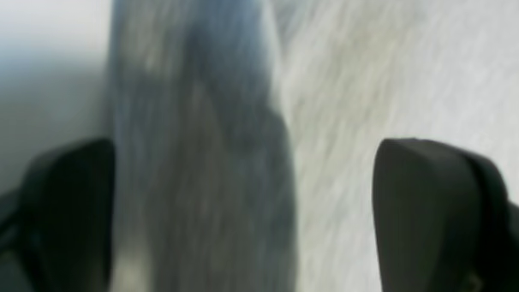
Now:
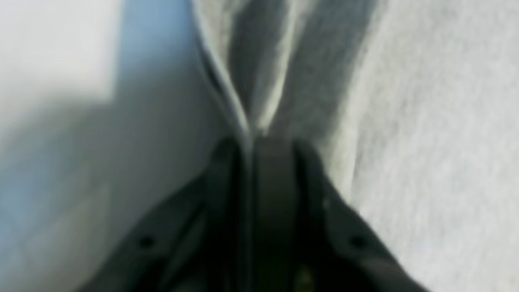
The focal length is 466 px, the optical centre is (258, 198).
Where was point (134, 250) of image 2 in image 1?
on the gripper
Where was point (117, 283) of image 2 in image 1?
on the gripper
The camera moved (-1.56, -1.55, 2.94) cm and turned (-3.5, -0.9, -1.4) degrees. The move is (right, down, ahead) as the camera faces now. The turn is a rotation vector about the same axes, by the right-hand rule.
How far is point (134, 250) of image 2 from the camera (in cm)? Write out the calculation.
Same point in image 1: it moves with the camera, so can't triangulate
Depth ~ 8.1 cm
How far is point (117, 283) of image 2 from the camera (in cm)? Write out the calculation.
Same point in image 1: it moves with the camera, so can't triangulate
Depth ~ 7.3 cm
